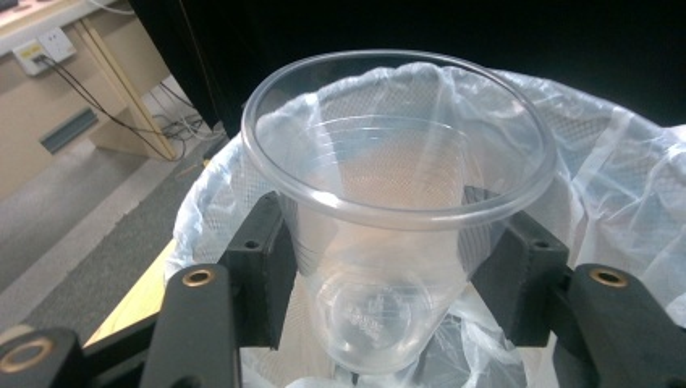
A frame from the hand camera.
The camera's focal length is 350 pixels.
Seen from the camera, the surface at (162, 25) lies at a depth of 1.22 m.
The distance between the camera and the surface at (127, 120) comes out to 1.47 m.
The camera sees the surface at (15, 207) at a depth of 1.60 m.
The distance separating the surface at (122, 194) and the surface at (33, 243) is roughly 0.37 m.
